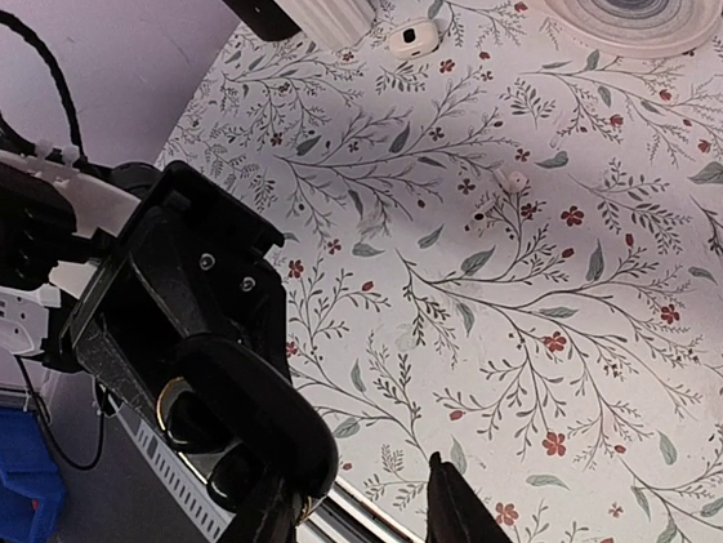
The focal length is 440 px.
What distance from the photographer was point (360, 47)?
0.460 metres

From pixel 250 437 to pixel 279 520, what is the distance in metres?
0.020

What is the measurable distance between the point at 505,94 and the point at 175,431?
37.1 cm

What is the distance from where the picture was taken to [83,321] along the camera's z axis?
5.81 inches

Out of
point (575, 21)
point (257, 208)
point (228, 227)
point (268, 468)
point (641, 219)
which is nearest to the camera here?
point (268, 468)

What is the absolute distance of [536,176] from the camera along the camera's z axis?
330mm

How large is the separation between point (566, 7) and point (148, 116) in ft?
2.043

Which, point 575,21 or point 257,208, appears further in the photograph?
point 257,208

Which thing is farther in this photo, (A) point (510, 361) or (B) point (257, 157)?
(B) point (257, 157)

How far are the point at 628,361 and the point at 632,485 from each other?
3.49 inches

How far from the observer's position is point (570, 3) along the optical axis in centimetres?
33.4

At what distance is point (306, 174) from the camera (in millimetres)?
447

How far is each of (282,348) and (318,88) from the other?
394 mm

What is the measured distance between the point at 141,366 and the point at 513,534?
0.281 meters

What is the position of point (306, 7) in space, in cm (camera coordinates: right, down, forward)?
(-5.8, -27.7, 40.3)

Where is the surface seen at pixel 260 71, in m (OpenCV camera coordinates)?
(-0.134, -0.266, 0.536)

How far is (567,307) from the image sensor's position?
0.297m

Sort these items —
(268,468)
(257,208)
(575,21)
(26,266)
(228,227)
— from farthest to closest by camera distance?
(257,208) > (575,21) > (228,227) > (26,266) > (268,468)

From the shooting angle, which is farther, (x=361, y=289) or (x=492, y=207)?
(x=361, y=289)

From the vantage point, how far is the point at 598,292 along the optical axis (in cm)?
28.7

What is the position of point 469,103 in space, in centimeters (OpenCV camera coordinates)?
(10.0, -15.3, 37.5)

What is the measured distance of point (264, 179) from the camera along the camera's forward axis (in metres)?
0.475

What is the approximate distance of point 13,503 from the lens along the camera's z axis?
539 millimetres
